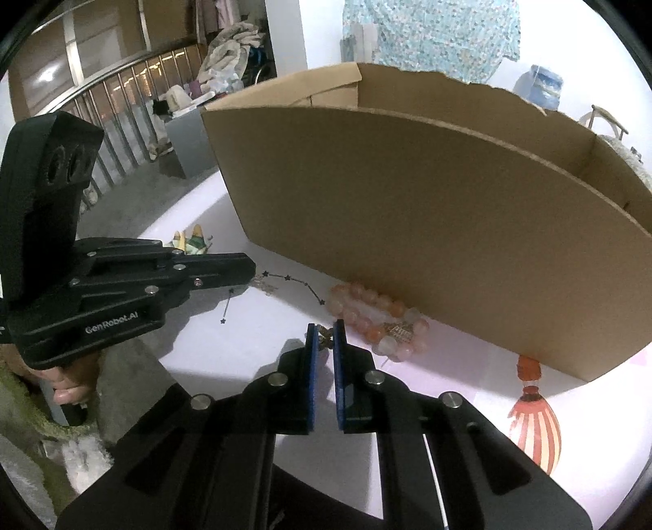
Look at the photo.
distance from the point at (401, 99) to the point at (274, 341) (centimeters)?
around 27.4 cm
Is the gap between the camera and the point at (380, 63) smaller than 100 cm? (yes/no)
no
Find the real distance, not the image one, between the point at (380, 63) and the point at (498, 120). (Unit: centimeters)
around 188.9 cm
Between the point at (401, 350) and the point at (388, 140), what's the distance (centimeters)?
around 10.6 cm
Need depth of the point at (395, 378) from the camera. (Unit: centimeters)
around 7.8 cm
